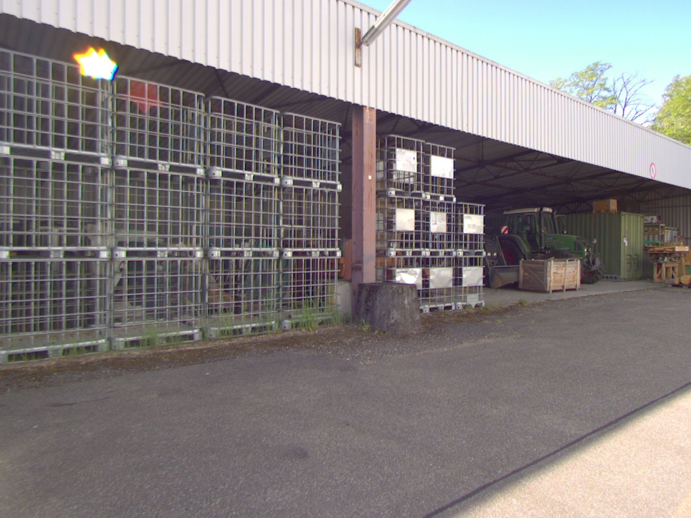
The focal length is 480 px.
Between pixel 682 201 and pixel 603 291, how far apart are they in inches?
706

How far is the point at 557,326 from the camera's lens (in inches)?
341

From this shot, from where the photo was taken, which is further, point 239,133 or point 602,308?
point 602,308

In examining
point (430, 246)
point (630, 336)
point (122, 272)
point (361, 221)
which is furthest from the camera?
point (430, 246)

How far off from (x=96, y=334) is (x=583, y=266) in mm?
15751

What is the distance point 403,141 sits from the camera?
9469 millimetres

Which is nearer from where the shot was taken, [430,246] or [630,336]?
[630,336]

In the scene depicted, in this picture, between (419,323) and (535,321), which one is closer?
(419,323)

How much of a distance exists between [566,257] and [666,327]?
6734 millimetres

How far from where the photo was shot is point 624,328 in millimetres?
8378

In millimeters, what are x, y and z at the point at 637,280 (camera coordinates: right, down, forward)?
(12258, 848, 19994)

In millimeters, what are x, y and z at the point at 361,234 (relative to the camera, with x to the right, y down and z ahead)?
(310, -443, 9146)

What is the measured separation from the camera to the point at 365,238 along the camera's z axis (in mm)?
8910

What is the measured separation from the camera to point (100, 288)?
673 centimetres

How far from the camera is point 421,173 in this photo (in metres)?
11.3

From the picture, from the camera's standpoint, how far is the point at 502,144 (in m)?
18.5

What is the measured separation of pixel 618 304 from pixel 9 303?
12.4 metres

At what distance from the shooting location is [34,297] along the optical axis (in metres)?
5.75

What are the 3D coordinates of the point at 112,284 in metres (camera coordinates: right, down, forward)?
(-3.05, 0.31, 6.43)

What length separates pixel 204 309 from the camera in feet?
28.4

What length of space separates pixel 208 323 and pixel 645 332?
725 centimetres

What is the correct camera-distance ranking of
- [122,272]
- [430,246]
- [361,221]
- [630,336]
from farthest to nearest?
1. [430,246]
2. [361,221]
3. [630,336]
4. [122,272]

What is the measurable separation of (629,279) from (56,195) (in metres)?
21.0
